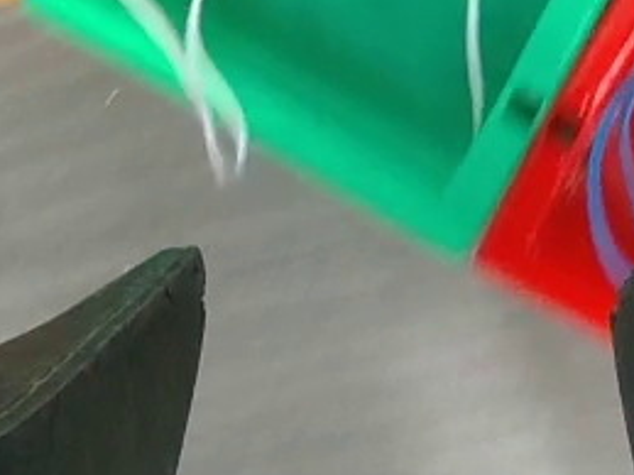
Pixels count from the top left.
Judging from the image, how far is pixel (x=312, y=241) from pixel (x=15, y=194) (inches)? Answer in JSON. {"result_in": 4.0}
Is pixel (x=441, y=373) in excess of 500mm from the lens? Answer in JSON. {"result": false}
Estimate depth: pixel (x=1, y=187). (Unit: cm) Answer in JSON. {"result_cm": 32.5}
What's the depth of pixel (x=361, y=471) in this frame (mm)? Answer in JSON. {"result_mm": 299}
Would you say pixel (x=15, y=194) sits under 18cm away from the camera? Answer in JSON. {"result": false}
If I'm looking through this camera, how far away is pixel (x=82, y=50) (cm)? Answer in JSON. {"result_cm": 31.2}
